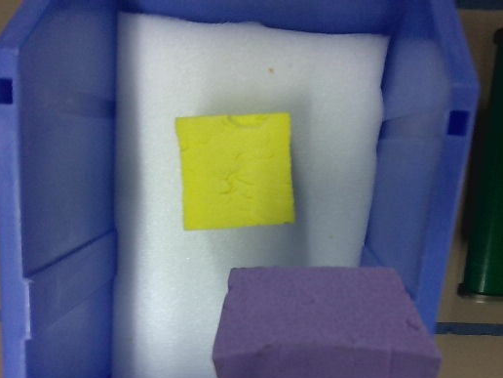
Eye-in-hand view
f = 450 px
Across the image, toward the blue bin located at column 54, row 56, which way does the purple block located at column 327, row 357 need to go? Left or right?
left
Is a gripper opening of 10 cm too small to fit around the yellow block located at column 237, row 185?
no
In the image, to move the blue bin located at column 54, row 56 to the purple block located at column 327, row 357, is the direction down or up?
down
Horizontally in the image, is the purple block located at column 327, row 357 on the left or the right of the yellow block located at column 237, row 185?
right
